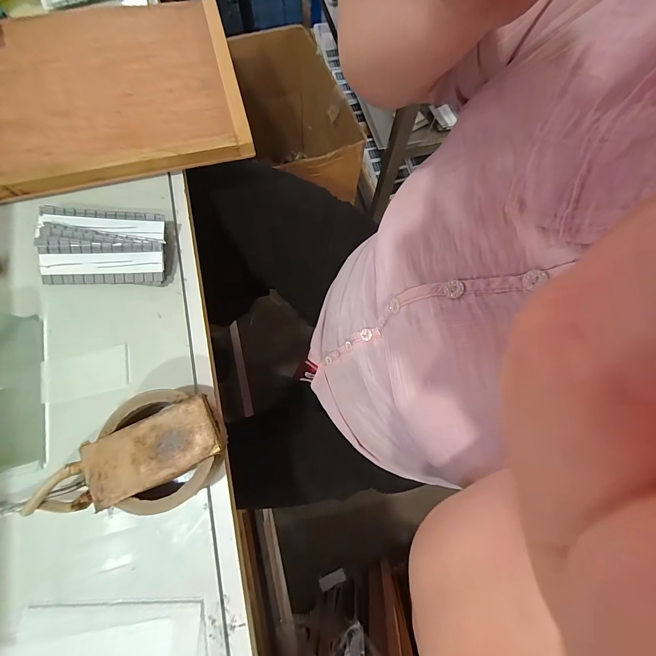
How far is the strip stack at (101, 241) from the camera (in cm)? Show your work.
Edge pixels: (34, 244), (165, 247)
True span: about 14.2 cm
Span in pixels = sqrt((165 - 34)^2 + (247 - 244)^2) = 131 px
Focal length: about 310 px
Depth = focal length * true span / span in pixels = 310 * 14.2 / 131 = 33.6 cm
